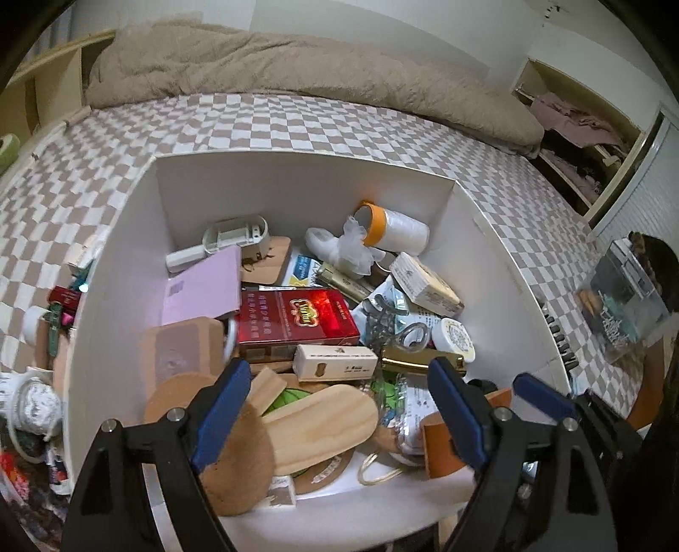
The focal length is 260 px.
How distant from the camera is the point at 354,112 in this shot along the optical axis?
63.1 centimetres

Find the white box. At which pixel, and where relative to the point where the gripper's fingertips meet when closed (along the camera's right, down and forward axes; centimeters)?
(297, 186), offset (-3.6, -13.1, 9.4)

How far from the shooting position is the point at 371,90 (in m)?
0.660

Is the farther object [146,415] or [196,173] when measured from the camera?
[196,173]

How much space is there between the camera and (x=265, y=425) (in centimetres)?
13.0

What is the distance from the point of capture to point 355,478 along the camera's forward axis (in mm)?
169

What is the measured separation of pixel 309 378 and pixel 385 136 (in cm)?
62.3

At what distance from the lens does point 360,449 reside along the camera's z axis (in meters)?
0.180

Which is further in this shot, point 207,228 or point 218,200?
point 207,228

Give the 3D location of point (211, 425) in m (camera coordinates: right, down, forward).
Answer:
(-0.041, 0.044, 0.071)

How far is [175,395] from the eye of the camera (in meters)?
0.131

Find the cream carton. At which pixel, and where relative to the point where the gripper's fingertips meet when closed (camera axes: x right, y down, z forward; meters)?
[335,361], offset (0.000, 0.011, 0.037)

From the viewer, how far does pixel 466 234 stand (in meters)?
0.245

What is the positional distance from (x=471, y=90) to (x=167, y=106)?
1.102 meters

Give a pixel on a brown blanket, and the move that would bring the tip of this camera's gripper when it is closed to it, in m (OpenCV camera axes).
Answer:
[297, 71], offset (-0.122, -0.722, 0.464)

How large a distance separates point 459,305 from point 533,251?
37.5 cm

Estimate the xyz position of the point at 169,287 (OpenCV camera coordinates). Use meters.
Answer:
(-0.160, -0.004, 0.213)

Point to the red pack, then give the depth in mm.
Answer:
[297,319], 188 mm

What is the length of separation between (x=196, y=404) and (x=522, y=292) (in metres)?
0.237

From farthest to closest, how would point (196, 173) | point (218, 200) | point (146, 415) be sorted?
point (218, 200), point (196, 173), point (146, 415)

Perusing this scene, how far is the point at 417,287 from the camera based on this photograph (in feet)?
0.735
